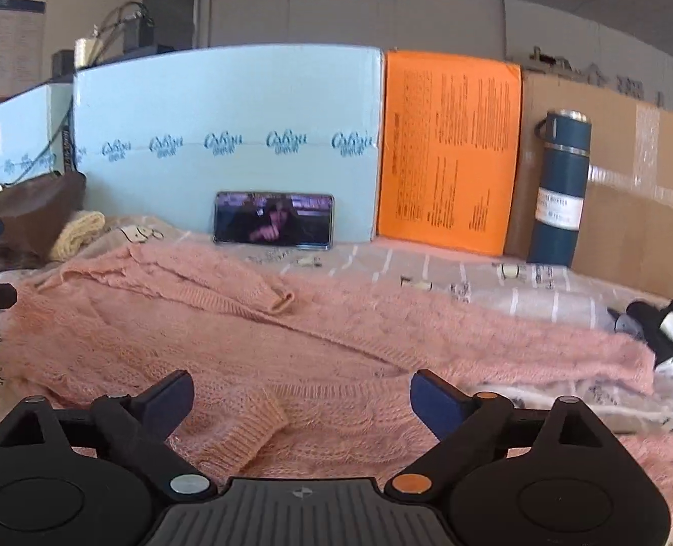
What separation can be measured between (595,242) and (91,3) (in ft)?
11.514

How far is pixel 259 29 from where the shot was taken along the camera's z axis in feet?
11.726

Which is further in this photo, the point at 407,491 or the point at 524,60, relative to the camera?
the point at 524,60

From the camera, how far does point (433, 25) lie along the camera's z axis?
3.321 metres

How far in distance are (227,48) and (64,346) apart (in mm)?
433

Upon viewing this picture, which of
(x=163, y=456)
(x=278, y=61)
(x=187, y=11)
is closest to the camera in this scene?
(x=163, y=456)

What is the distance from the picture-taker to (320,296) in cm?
31.6

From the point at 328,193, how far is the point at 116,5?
339.3 centimetres

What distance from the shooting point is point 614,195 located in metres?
0.436

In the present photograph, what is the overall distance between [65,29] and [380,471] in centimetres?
328.9

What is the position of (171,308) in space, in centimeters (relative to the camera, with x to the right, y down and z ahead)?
(-13.8, 2.9, 29.4)

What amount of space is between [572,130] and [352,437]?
43.3 centimetres

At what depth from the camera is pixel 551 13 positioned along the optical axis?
2.884 m

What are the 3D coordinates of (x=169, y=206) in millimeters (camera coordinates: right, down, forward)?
(-244, -100, 512)

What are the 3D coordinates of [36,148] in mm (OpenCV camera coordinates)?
(-534, -236, 496)

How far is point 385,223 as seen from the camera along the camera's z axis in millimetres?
577

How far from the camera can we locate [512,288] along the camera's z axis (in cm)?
33.5

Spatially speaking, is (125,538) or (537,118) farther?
(537,118)

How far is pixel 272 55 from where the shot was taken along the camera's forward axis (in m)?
0.442

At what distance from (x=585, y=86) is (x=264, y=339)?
1.783 feet

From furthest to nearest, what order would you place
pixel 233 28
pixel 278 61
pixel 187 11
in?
pixel 233 28 → pixel 187 11 → pixel 278 61

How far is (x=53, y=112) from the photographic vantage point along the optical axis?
1.548ft

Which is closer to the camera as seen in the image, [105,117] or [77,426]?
[77,426]
